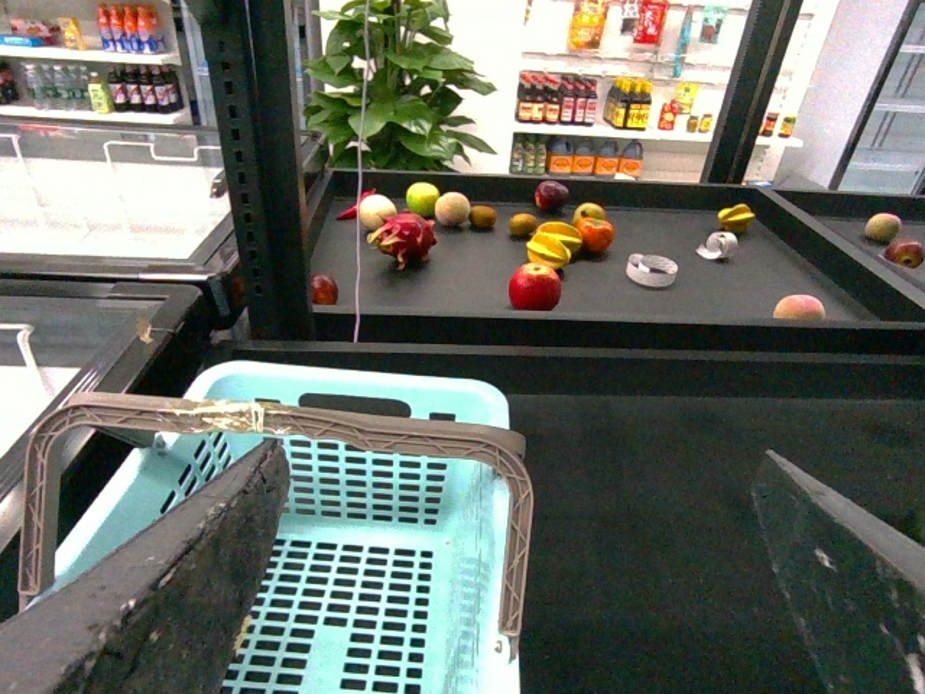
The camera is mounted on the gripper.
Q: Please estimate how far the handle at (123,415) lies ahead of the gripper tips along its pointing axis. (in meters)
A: Approximately 0.182 m.
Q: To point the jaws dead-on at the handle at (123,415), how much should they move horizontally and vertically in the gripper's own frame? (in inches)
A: 7.9 in left / 4.8 in down.
